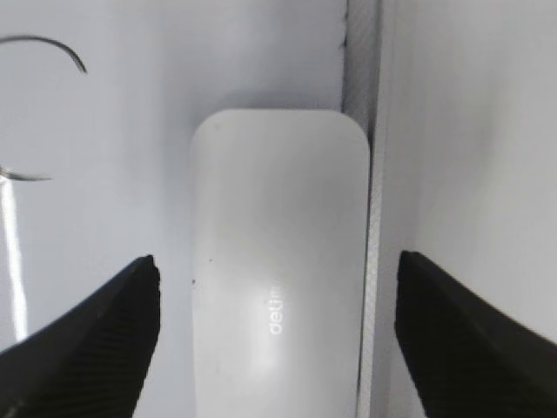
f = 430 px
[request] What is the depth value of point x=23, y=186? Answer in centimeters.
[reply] Roughly 19.2 centimetres from the viewpoint.
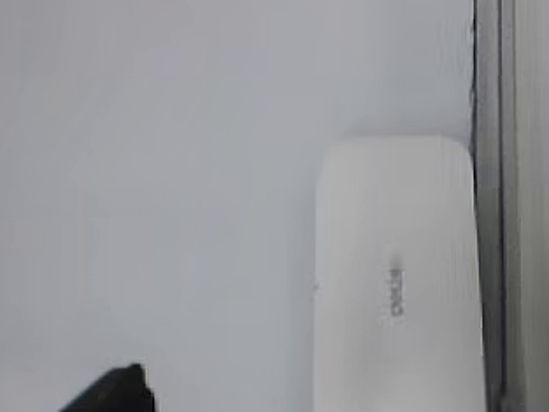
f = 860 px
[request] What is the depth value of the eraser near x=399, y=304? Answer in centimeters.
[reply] Roughly 32.5 centimetres from the viewpoint.
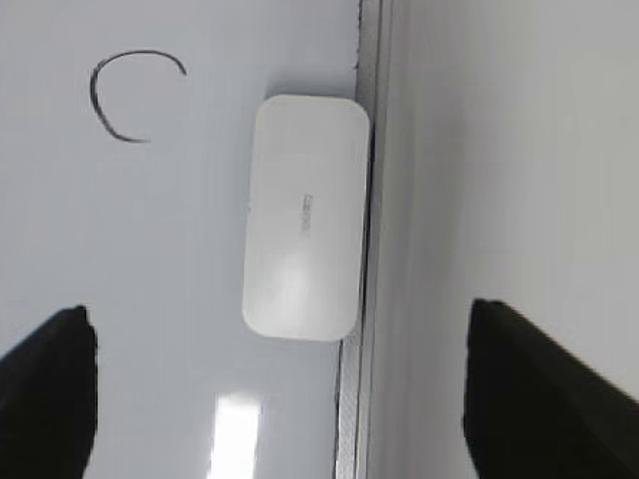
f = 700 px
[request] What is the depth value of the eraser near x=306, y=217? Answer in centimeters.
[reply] Roughly 39.9 centimetres from the viewpoint.
